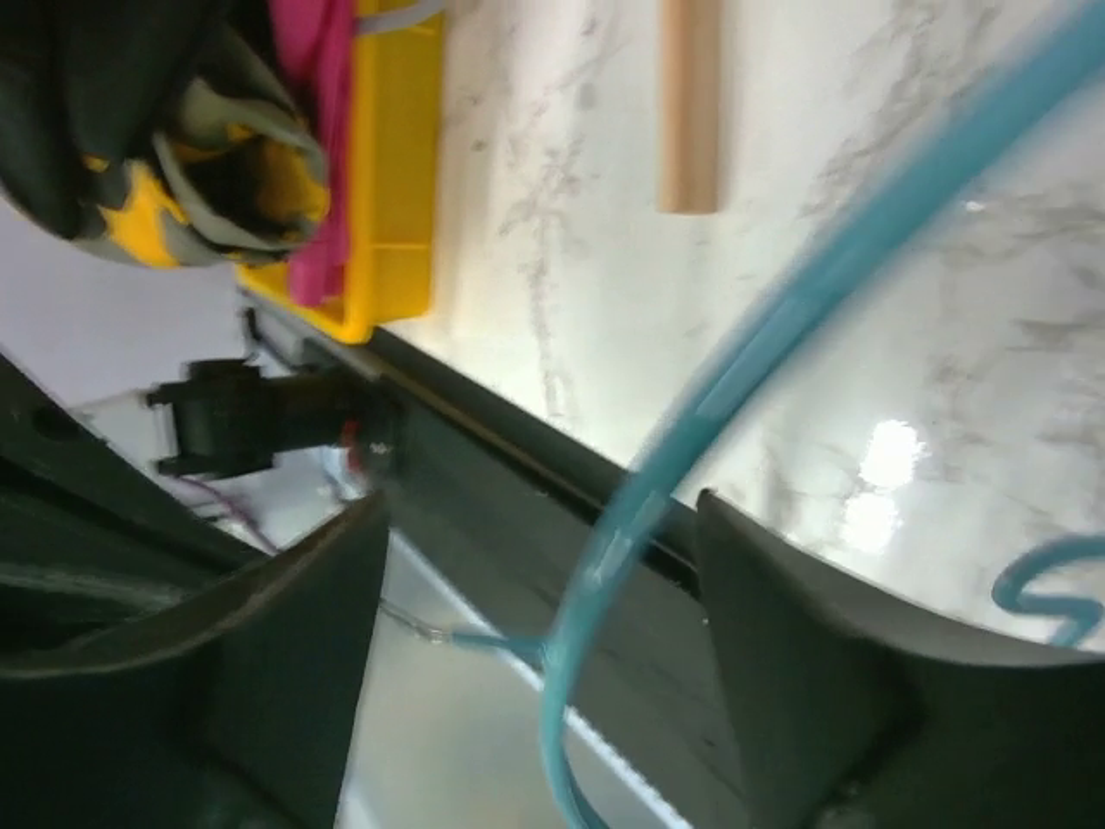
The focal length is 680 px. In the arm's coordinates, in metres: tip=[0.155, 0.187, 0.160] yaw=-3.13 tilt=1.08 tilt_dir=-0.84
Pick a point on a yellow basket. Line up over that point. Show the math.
Yellow basket: pixel (397, 64)
Spot straight below the gripper: (858, 436)
Gap right in the picture ≈ -0.258 m
Gap up in the picture ≈ 0.187 m
Picture right, in the arm's axes = (cos(yaw), sin(yaw)) = (cos(-3.13), sin(-3.13)) = (-1.000, -0.012)
Picture up, in the arm's axes = (-sin(yaw), cos(yaw)) = (0.012, -1.000)
Move = gap right × picture right + gap up × picture up = -0.258 × (-1.000, -0.012) + 0.187 × (0.012, -1.000) = (0.260, -0.184) m
New position = tip + move = (0.155, 0.187) + (0.260, -0.184) = (0.415, 0.003) m
Distance to move = √(0.260² + (-0.184)²) = 0.319 m
Lined up before moving (within 0.02 m)? 0.319 ≥ 0.02, so no
